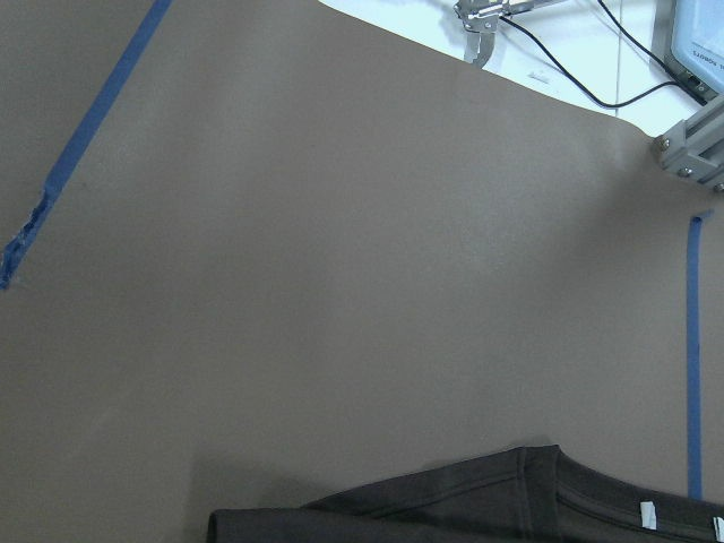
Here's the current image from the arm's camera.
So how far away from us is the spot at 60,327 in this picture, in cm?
approx. 25.6 centimeters
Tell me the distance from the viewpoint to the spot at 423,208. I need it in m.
approx. 0.333 meters
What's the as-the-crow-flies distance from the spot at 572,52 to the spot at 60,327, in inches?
approx. 22.6 inches
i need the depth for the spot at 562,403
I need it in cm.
approx. 30.9 centimeters
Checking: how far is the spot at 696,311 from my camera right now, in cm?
approx. 35.9 centimeters
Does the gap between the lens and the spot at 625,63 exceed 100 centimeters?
nope
